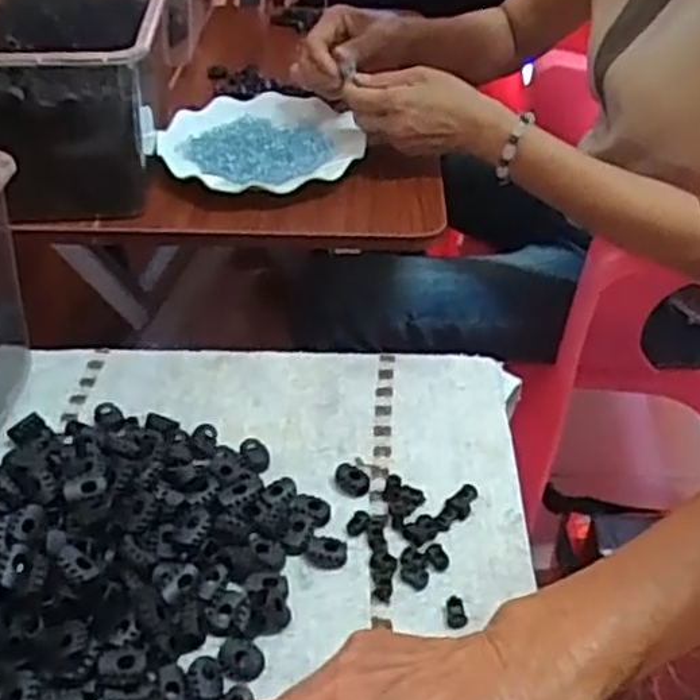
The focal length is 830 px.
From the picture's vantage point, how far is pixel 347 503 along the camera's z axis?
486mm

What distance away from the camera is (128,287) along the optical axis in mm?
808

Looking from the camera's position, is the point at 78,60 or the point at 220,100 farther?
the point at 220,100

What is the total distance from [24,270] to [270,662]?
0.518 metres

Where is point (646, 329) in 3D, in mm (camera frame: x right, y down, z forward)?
(292, -20, 804)

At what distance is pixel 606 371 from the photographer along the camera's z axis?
80.5 centimetres

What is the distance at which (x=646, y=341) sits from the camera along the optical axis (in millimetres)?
813

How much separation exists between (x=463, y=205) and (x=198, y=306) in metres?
0.280

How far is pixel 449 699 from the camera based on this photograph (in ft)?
1.034

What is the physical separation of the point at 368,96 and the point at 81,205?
253 mm

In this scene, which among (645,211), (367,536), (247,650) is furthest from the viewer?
(645,211)

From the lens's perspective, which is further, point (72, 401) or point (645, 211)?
point (645, 211)

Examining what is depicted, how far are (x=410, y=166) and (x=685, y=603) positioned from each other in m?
0.494

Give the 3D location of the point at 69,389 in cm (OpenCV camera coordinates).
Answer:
(-19.5, 2.7, 58.7)

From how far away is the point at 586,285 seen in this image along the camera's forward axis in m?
0.746

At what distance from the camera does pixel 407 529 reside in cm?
46.9

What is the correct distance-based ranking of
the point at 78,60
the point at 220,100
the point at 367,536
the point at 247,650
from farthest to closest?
the point at 220,100 > the point at 78,60 > the point at 367,536 > the point at 247,650

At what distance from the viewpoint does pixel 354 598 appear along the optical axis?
44.3cm

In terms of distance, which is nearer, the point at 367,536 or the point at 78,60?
the point at 367,536

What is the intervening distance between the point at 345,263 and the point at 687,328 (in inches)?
13.84

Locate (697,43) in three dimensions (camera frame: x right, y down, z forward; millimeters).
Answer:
(289, -254, 666)

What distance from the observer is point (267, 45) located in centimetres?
103.3

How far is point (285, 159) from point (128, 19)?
437 mm
